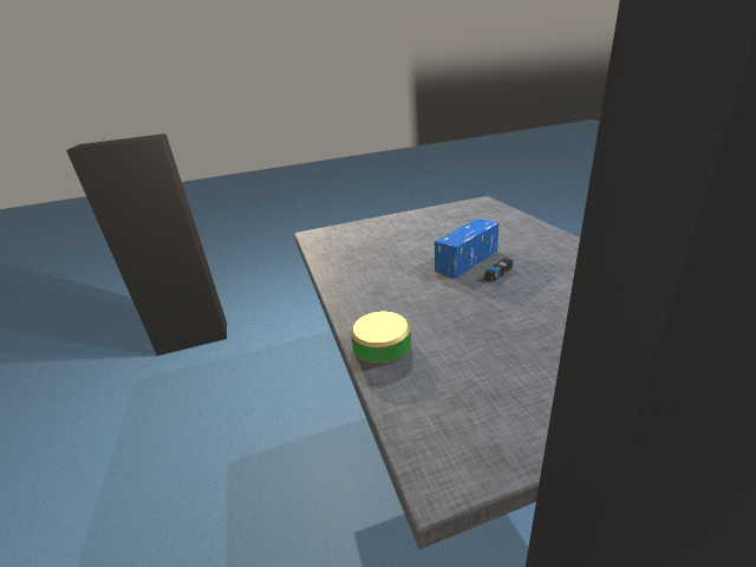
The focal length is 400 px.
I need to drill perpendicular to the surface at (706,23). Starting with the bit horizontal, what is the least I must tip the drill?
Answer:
0°
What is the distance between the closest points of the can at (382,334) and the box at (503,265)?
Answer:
214 mm
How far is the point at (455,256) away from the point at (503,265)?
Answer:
92 mm
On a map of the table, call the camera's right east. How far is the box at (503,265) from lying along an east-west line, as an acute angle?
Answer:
45°
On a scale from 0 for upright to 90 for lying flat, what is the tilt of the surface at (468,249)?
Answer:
1°
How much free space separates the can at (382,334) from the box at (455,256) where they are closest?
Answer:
191 mm
